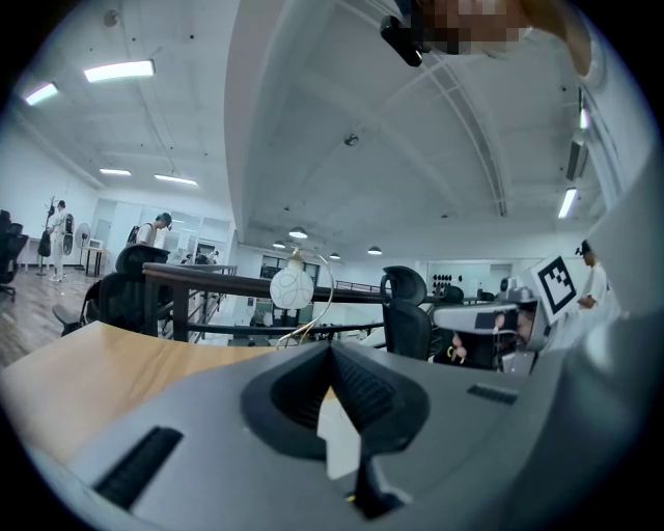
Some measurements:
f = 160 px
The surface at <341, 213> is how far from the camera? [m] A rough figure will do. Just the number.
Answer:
4.8
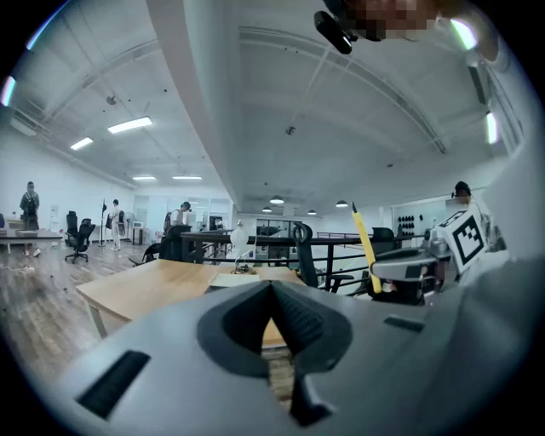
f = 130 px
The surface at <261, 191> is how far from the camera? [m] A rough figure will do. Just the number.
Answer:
6.0
